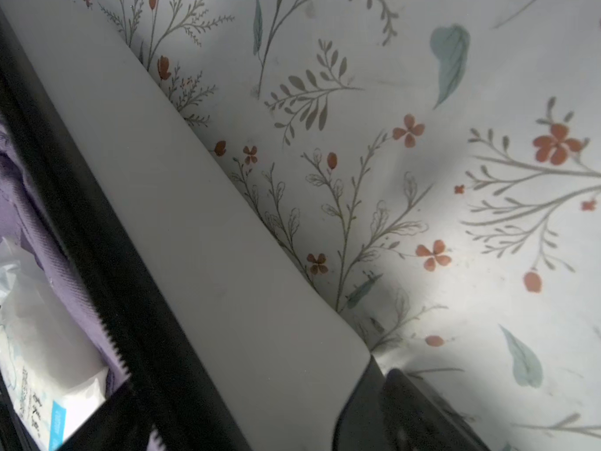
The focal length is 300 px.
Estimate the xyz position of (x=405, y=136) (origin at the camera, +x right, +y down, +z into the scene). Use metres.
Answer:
(0.046, -0.038, 0.140)

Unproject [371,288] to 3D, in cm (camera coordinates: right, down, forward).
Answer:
(3.7, 3.2, 16.7)

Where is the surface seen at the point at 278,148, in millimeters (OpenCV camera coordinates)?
(-14, -43, 174)

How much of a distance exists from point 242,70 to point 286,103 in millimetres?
36

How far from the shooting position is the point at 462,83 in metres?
0.125

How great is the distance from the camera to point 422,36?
12.7 cm

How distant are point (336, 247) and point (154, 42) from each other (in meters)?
0.189

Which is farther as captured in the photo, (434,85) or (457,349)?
(457,349)

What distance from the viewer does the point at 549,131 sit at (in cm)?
11.7

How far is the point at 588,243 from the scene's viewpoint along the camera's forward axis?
4.71 inches

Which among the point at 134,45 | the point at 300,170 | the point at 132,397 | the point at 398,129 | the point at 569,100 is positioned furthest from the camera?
the point at 134,45

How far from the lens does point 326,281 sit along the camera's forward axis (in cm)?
18.1

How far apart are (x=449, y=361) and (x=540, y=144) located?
0.326ft

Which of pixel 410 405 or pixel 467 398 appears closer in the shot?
pixel 410 405

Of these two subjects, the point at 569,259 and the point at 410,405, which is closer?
the point at 410,405

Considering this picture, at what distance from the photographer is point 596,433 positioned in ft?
0.442

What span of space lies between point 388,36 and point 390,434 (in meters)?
0.143

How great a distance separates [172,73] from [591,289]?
248 millimetres

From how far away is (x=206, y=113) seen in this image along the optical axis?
0.195 metres

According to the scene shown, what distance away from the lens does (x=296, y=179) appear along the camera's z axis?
0.174 metres

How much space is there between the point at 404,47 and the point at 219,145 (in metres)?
0.122

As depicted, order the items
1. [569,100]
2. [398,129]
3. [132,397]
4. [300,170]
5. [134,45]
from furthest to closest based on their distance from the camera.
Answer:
[134,45] → [300,170] → [398,129] → [569,100] → [132,397]

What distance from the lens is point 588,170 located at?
114 mm
